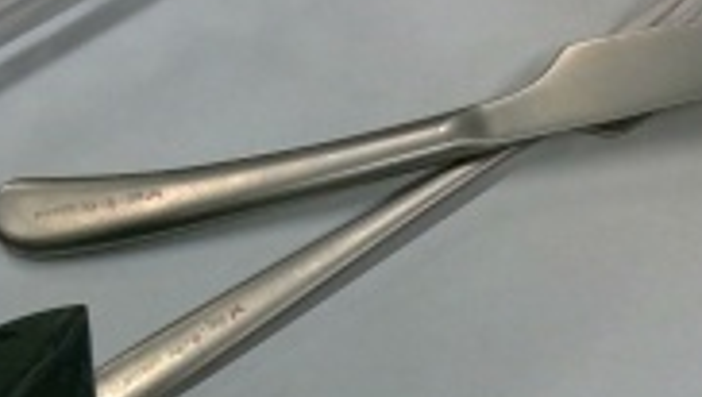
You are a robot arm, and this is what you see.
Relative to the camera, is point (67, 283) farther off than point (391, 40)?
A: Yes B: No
B: No
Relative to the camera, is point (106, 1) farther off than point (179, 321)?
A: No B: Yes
B: Yes
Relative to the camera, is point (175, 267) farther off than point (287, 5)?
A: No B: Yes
A: No
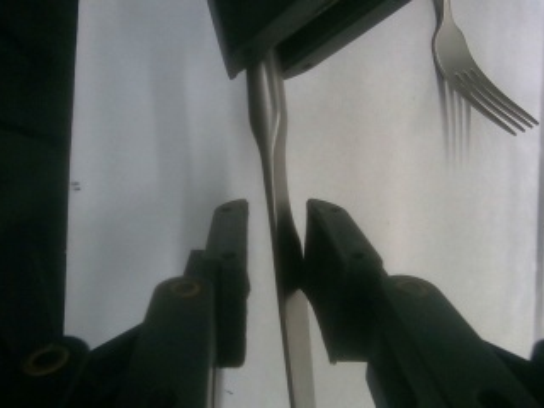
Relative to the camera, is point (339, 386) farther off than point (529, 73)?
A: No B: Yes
A: No
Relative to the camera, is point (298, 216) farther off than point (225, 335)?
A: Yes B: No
A: Yes
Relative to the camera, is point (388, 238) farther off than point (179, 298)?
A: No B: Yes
B: Yes
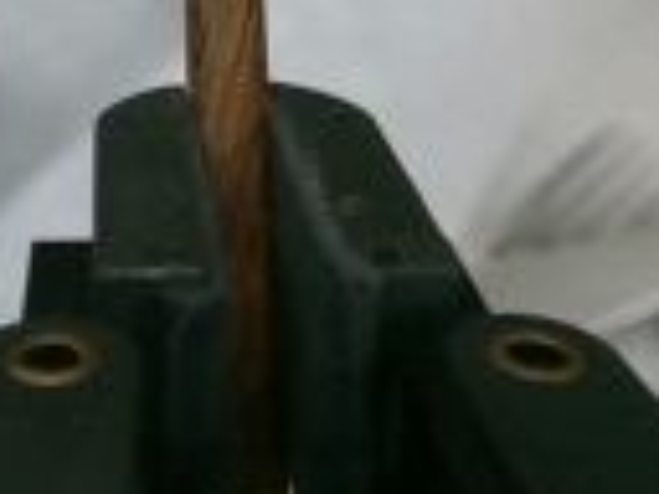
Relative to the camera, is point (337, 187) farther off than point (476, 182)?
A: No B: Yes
A: No
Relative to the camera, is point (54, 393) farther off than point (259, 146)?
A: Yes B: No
B: No
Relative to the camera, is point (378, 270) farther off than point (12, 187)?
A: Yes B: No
B: No
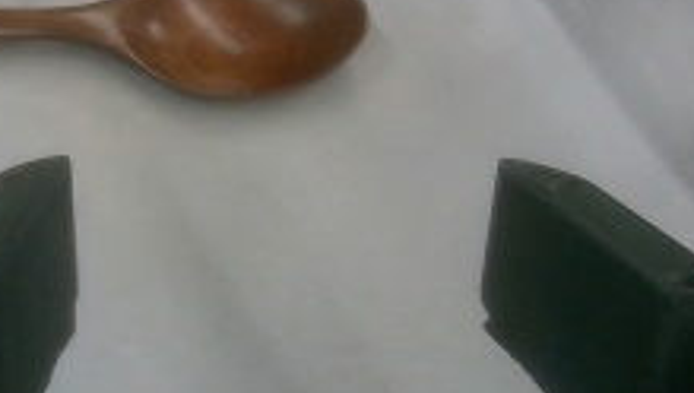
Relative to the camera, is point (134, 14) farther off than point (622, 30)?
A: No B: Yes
A: No
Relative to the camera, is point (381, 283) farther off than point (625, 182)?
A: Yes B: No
B: No
